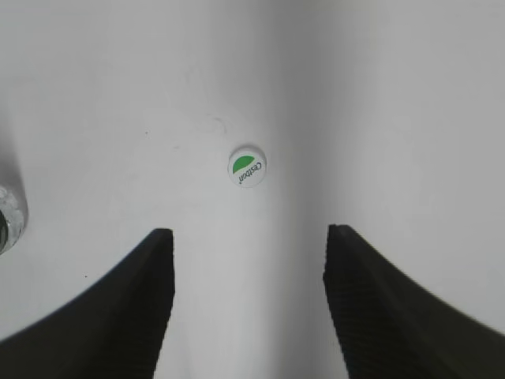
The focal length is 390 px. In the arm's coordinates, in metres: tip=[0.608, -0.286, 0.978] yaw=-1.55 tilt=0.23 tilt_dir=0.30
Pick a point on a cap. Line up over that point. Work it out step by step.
Cap: pixel (246, 166)
Where the gripper would land: (261, 160)
Gap right in the image ≈ -0.012 m
Gap up in the image ≈ -0.005 m
Image right, in the arm's axes = (cos(yaw), sin(yaw)) = (cos(-1.55), sin(-1.55)) = (0.021, -1.000)
Image up, in the arm's axes = (-sin(yaw), cos(yaw)) = (1.000, 0.021)
Move = gap right * image right + gap up * image up = -0.012 * (0.021, -1.000) + (-0.005) * (1.000, 0.021) = (-0.005, 0.012) m
Target = tip + move = (0.608, -0.286) + (-0.005, 0.012) = (0.603, -0.274) m
Length of the move = sqrt((-0.005)^2 + 0.012^2) = 0.013 m
Already lined up (within 0.02 m)? 0.013 < 0.02, so yes
